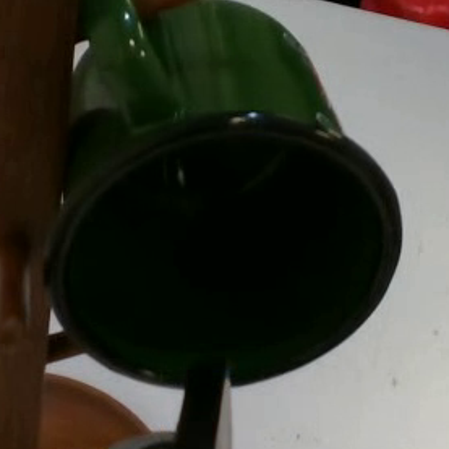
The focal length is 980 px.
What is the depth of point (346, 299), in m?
0.271
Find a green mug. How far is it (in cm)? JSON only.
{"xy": [229, 229], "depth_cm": 31.7}
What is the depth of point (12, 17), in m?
0.216
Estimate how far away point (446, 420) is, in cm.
51.3
